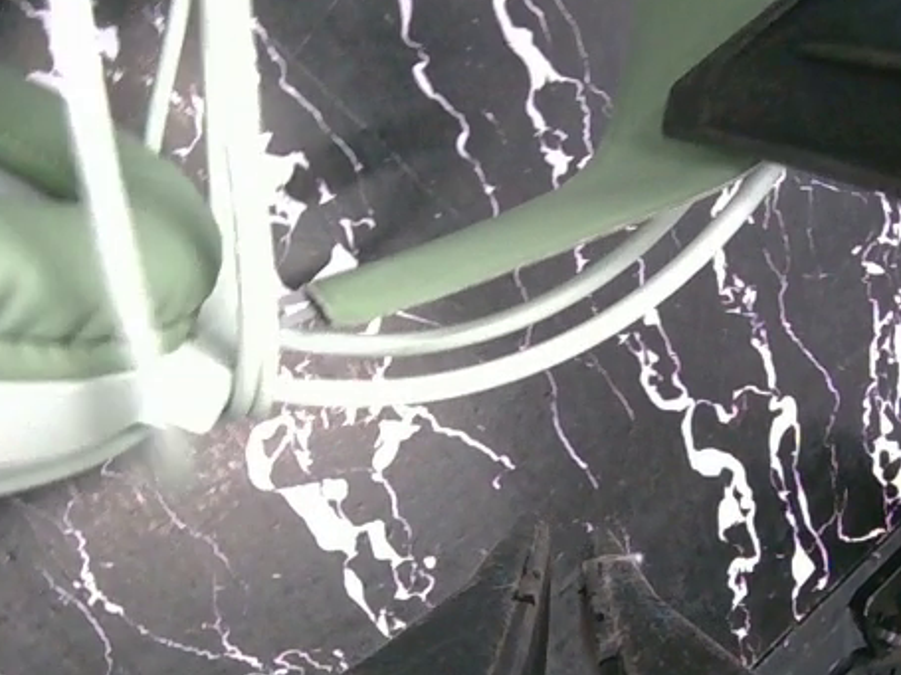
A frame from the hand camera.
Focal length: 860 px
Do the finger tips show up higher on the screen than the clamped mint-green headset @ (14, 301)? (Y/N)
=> N.
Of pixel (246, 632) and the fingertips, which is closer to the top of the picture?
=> The fingertips are nearer the top of the picture than pixel (246, 632).
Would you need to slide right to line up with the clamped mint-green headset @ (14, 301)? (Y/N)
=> N.
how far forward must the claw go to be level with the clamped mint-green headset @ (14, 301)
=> 0.7 centimeters more.
